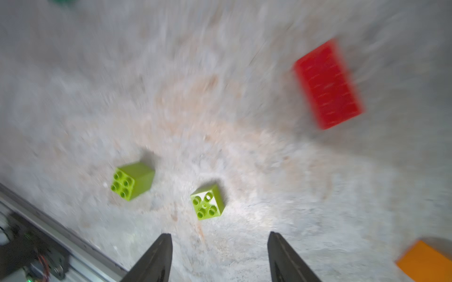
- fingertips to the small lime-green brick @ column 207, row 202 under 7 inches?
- Yes
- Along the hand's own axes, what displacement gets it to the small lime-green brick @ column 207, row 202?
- 0.6 inches left, then 2.1 inches down, then 3.2 inches forward
